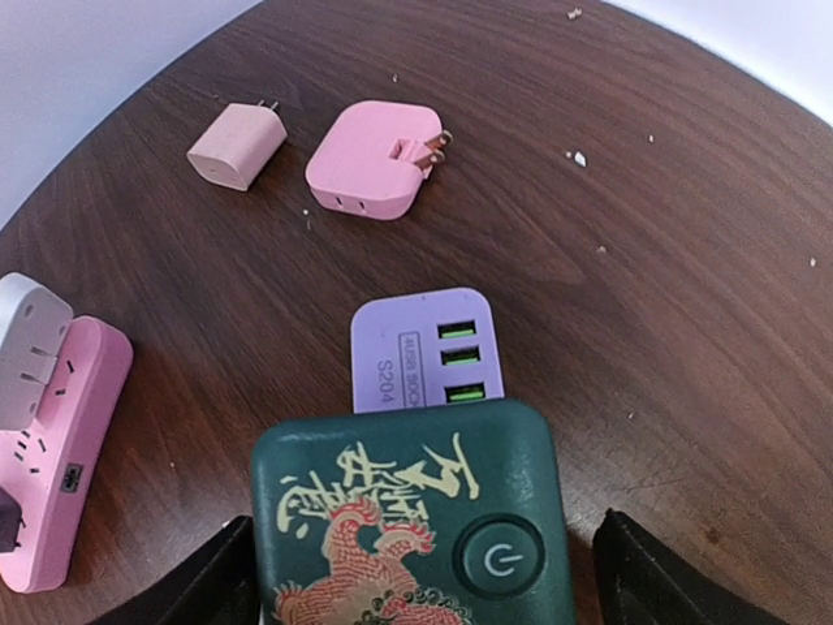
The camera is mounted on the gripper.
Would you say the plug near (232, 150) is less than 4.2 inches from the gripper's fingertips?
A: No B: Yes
A
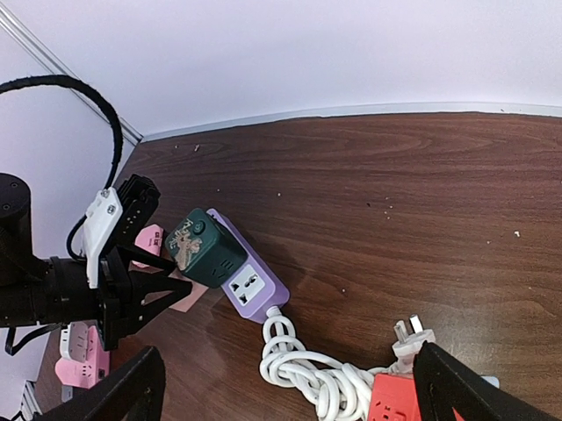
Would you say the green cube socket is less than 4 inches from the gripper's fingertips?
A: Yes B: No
B
